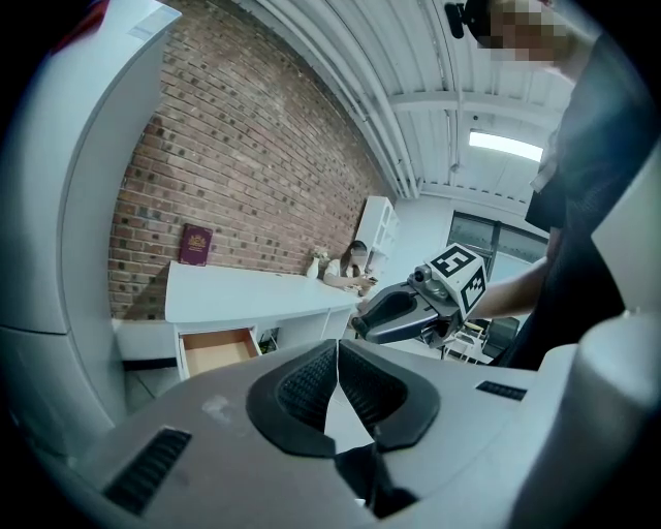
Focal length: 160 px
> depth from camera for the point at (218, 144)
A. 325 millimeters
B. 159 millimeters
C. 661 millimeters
C. 661 millimeters
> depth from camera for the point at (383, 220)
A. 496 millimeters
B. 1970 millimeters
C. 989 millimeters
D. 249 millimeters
B. 1970 millimeters
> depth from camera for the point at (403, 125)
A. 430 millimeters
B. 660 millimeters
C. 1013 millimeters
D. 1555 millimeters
D. 1555 millimeters
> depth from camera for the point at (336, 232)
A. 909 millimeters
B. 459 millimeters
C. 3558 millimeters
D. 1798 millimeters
D. 1798 millimeters
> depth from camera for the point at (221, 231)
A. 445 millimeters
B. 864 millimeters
B. 864 millimeters
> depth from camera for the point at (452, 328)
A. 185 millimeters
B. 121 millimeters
A. 185 millimeters
